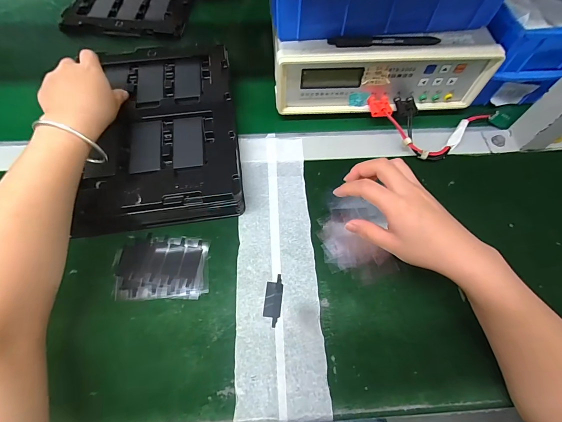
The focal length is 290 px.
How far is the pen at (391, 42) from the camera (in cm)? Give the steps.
Edges: (326, 42), (441, 40)
True size across the view ~ 14.3 cm
Size in the image = sqrt((441 - 326)**2 + (42 - 40)**2) = 115 px
Distance from the camera = focal length * true size / size in the image = 290 * 14.3 / 115 = 36.1 cm
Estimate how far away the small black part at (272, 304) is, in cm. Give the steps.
Edges: (278, 274), (272, 327)
True size across the view ~ 5.9 cm
Size in the image = sqrt((278 - 272)**2 + (327 - 274)**2) = 53 px
Distance from the camera = focal length * true size / size in the image = 290 * 5.9 / 53 = 32.3 cm
